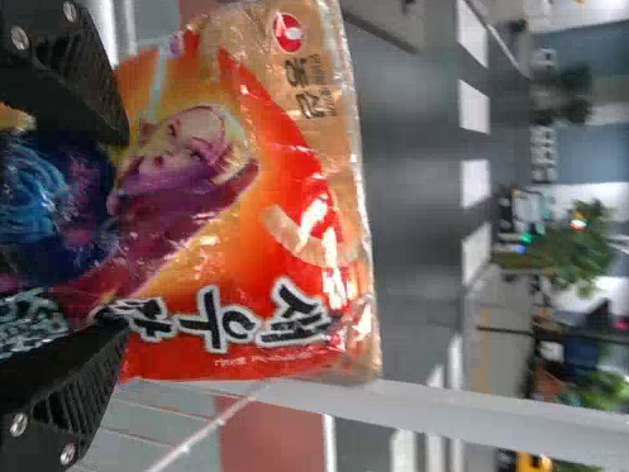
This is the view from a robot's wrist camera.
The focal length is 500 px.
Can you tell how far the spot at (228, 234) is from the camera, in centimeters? About 15.7 centimeters from the camera.
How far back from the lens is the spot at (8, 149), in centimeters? Looks like 14.6 centimeters.
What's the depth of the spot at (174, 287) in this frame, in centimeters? Roughly 15.5 centimeters.
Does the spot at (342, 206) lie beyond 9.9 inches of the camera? no
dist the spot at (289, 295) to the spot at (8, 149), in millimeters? About 97 millimeters apart.
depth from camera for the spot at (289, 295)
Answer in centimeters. The depth is 16.5 centimeters.
